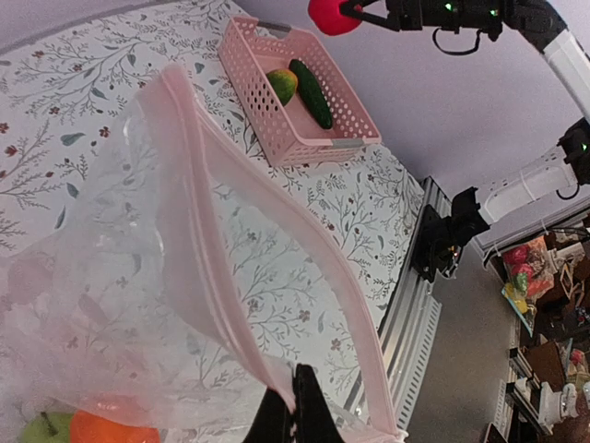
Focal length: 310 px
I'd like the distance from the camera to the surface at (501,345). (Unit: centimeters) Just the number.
66.2
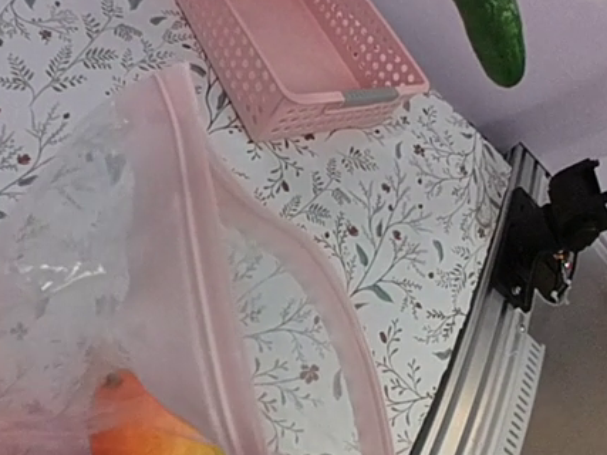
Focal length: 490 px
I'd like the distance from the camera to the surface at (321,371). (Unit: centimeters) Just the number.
39.4
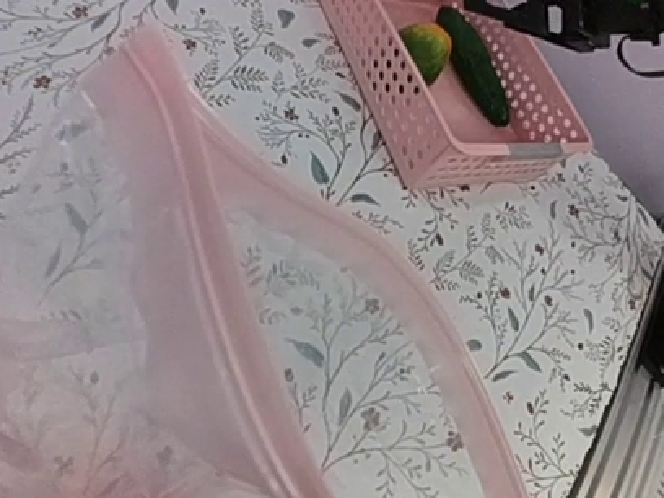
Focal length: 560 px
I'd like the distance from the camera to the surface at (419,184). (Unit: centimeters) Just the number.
48.2
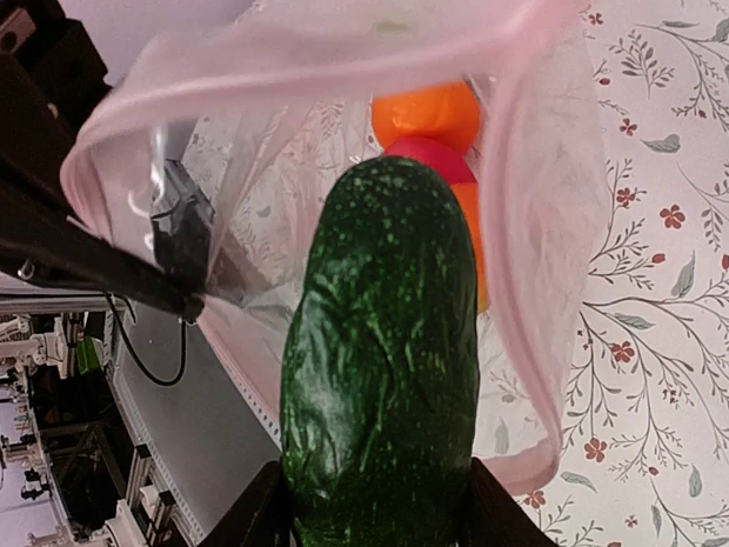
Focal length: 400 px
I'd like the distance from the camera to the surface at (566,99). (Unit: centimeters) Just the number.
24.8
